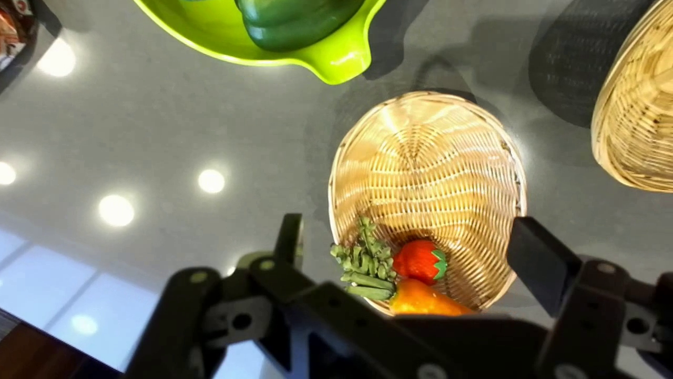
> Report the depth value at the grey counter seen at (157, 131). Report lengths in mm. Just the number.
367
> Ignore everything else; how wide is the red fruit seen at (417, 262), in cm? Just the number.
5
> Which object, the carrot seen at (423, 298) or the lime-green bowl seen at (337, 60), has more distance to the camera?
carrot
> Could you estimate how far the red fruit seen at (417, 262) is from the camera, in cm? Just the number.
36
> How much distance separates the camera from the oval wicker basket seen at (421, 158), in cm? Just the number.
35
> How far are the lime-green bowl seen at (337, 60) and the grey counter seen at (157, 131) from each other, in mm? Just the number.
209
